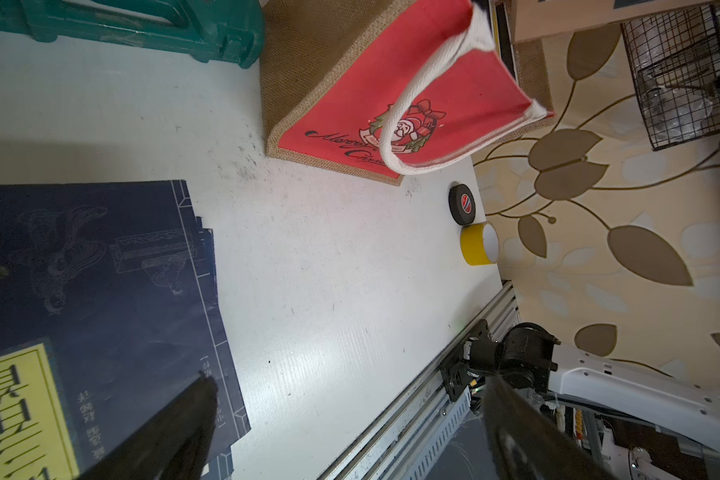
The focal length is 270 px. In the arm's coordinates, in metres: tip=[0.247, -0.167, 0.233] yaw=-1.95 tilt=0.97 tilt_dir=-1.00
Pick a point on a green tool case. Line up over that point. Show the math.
Green tool case: pixel (208, 29)
Where the gripper would land: (227, 354)
Gap right in the image ≈ -0.043 m
Gap up in the image ≈ 0.273 m
Image right, in the arm's axes = (cos(yaw), sin(yaw)) = (cos(-1.95), sin(-1.95)) = (-0.370, -0.929)
Image up, in the arm's axes = (-sin(yaw), cos(yaw)) = (0.929, -0.370)
Move = gap right · image right + gap up · image up = -0.043 · (-0.370, -0.929) + 0.273 · (0.929, -0.370) = (0.270, -0.061) m
Target = tip + move = (0.247, -0.167) + (0.270, -0.061) = (0.517, -0.228) m
Distance to move = √(0.270² + (-0.061)²) = 0.277 m
Already lined up (within 0.02 m)? 0.277 ≥ 0.02, so no
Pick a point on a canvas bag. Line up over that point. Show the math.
Canvas bag: pixel (389, 89)
Where the gripper would land: (227, 354)
Gap right in the image ≈ 0.092 m
Gap up in the image ≈ 0.213 m
Image right, in the arm's axes = (cos(yaw), sin(yaw)) = (cos(-1.95), sin(-1.95)) = (-0.370, -0.929)
Image up, in the arm's axes = (-sin(yaw), cos(yaw)) = (0.929, -0.370)
Move = gap right · image right + gap up · image up = 0.092 · (-0.370, -0.929) + 0.213 · (0.929, -0.370) = (0.164, -0.164) m
Target = tip + move = (0.247, -0.167) + (0.164, -0.164) = (0.411, -0.331) m
Distance to move = √(0.164² + (-0.164)²) = 0.232 m
Already lined up (within 0.02 m)? 0.232 ≥ 0.02, so no
